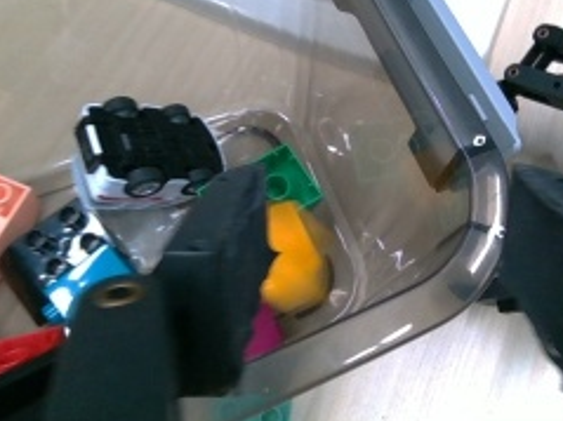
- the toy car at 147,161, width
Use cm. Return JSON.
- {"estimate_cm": 6.1}
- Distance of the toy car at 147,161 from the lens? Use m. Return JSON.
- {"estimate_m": 0.212}
